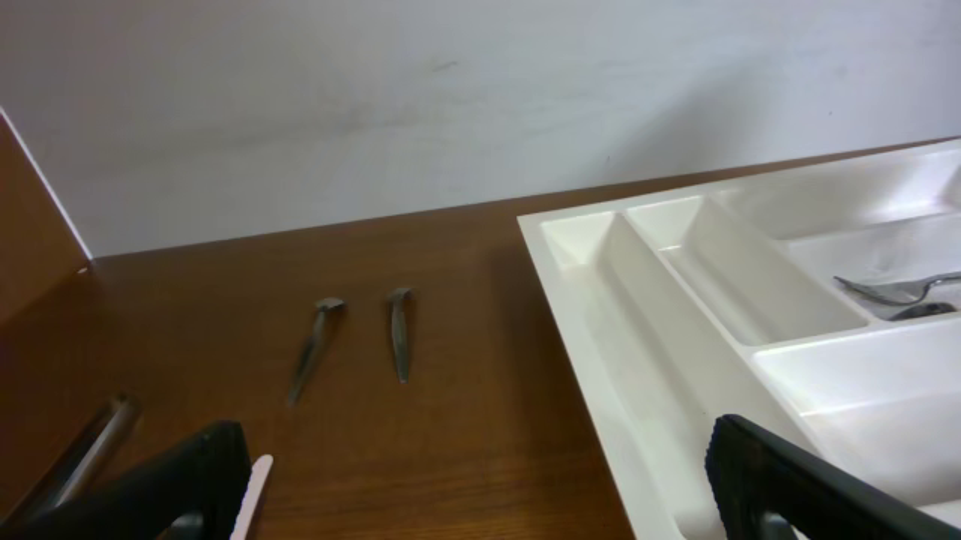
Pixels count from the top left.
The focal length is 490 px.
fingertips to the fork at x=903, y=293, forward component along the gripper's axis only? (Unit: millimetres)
244 millimetres forward.
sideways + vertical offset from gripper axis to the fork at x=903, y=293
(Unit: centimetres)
Move 31 centimetres right and 10 centimetres down.
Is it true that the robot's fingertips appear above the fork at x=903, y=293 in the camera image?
No.
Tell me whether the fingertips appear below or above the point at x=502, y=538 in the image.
In the image, the fingertips are above the point at x=502, y=538.
